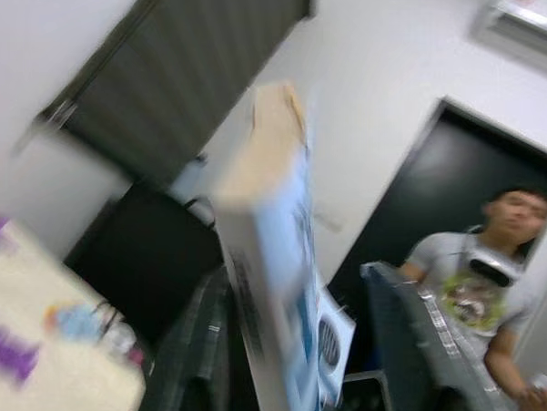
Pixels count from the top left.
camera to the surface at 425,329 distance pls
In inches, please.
3.0 in

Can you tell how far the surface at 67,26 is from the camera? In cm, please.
86.2 cm

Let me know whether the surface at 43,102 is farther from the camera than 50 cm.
yes

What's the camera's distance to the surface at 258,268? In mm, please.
81 mm

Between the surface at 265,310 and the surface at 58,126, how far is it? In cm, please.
106.6 cm

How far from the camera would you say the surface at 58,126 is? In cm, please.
96.2 cm

